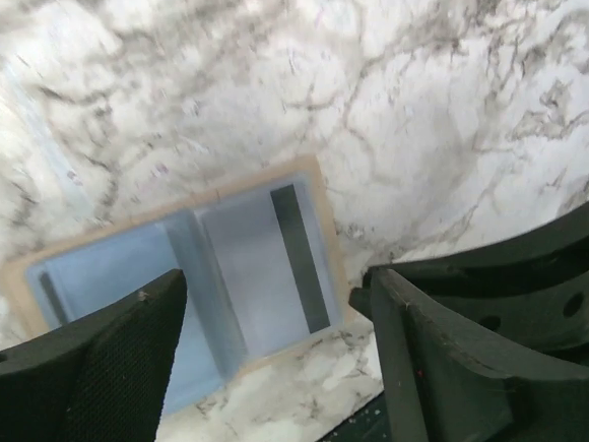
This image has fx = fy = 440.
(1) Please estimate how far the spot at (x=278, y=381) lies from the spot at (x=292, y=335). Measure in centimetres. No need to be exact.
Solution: ~3 centimeters
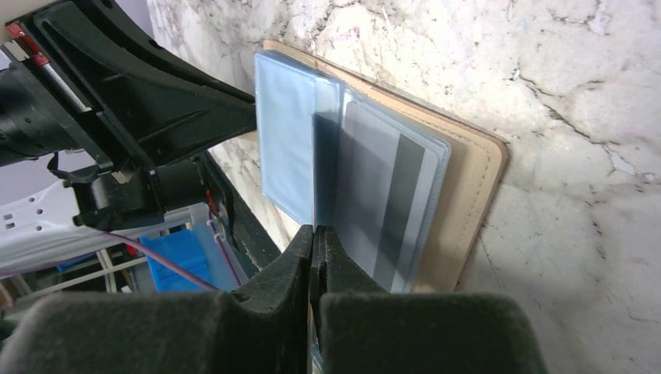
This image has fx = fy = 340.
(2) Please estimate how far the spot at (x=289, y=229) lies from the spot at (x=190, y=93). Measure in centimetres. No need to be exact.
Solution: ~12 centimeters
